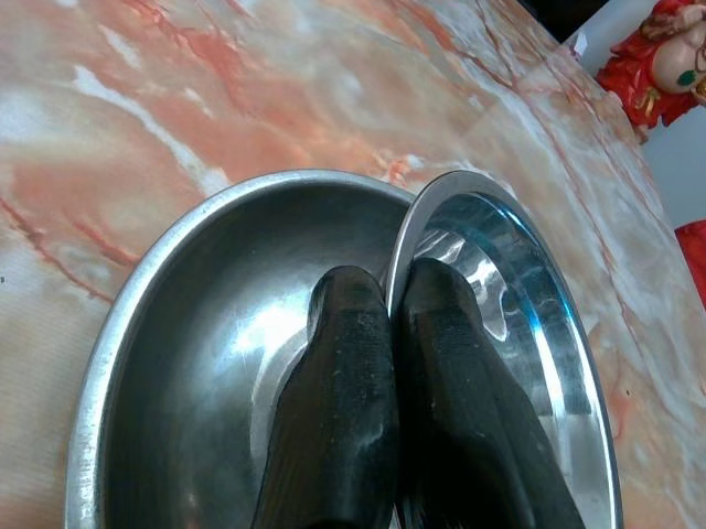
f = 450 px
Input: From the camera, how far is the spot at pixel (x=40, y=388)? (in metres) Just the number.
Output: 0.113
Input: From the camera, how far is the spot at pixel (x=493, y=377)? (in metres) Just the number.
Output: 0.064
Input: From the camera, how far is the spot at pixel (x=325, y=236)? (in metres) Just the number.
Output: 0.176
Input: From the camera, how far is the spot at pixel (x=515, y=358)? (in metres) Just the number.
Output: 0.182
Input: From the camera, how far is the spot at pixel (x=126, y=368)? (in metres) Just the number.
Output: 0.114
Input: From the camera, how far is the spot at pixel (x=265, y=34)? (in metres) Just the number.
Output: 0.250
